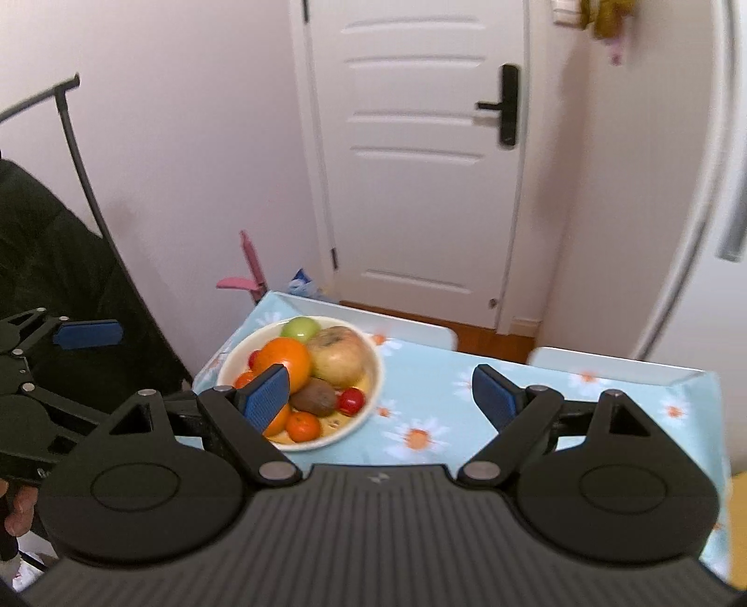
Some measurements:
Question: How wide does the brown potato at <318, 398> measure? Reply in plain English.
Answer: The estimated width of the brown potato at <318, 398> is 4.1 cm.

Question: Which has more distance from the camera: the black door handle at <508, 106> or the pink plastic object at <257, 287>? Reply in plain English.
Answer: In this photo, of the pink plastic object at <257, 287> and the black door handle at <508, 106>, the more distant one is the black door handle.

